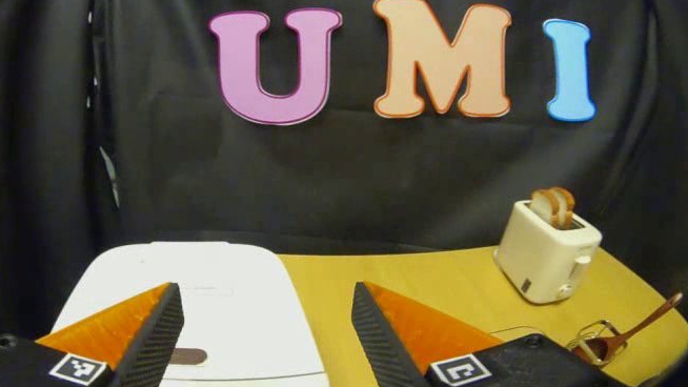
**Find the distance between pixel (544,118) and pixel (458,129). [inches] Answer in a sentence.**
The real-world distance between pixel (544,118) and pixel (458,129) is approximately 9.6 inches.

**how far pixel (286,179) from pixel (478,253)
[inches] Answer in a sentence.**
As the crow flies, pixel (286,179) to pixel (478,253) is 20.1 inches.

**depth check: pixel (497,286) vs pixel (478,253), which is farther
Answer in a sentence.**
Between pixel (497,286) and pixel (478,253), the more distant from the lens is pixel (478,253).

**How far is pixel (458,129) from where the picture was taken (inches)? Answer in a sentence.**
The depth of pixel (458,129) is 29.1 inches.

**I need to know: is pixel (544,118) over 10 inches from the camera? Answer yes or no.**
Yes.

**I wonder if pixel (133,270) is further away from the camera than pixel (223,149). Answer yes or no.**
No.

